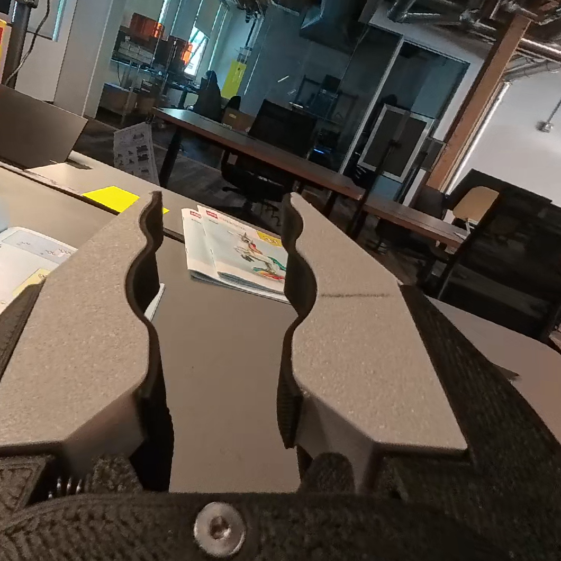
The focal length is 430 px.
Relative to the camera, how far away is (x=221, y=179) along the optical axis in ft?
14.562

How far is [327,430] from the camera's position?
0.073 metres

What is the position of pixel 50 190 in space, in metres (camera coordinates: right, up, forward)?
(-0.240, 0.096, 0.405)

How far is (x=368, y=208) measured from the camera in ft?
6.925

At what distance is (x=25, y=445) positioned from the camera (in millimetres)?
62

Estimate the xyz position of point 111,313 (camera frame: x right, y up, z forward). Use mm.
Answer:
(-35, -6, 84)

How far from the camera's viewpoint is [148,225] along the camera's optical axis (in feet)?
0.367

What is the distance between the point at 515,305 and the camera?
2040mm

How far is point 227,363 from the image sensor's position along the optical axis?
279mm

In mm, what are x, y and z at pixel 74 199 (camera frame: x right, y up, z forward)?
(-213, 85, 406)

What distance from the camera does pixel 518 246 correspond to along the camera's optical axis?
190.9 cm

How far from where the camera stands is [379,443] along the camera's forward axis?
6.9 cm
